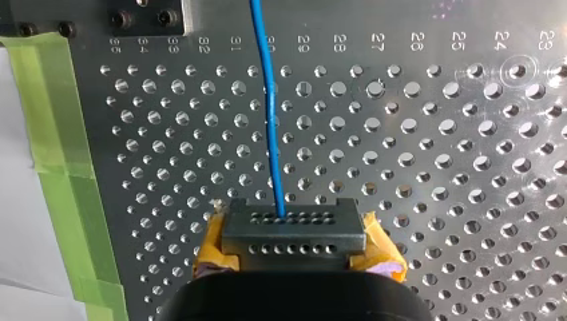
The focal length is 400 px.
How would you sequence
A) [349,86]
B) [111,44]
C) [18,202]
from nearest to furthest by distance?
[349,86], [111,44], [18,202]

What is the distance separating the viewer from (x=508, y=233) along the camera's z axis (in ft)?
0.776

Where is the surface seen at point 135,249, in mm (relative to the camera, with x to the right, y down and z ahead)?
(-115, 60, 311)

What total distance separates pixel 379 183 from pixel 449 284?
0.081 meters

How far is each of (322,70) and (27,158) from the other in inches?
9.18

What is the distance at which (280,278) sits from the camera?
0.084 m

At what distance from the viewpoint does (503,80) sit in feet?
0.679

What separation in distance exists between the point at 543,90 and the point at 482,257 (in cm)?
10.2

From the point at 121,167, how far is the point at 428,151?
20.6 centimetres

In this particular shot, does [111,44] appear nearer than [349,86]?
No

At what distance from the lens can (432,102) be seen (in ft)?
0.719

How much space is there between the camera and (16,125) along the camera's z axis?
0.969ft

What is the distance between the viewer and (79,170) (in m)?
0.296

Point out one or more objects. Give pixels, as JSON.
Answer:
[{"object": "blue cable", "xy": [270, 114]}]

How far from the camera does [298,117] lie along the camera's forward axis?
0.788ft

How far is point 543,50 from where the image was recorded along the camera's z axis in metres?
0.198

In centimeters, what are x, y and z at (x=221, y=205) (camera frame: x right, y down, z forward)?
(-4.4, 2.3, 27.4)

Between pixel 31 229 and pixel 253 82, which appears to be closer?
pixel 253 82
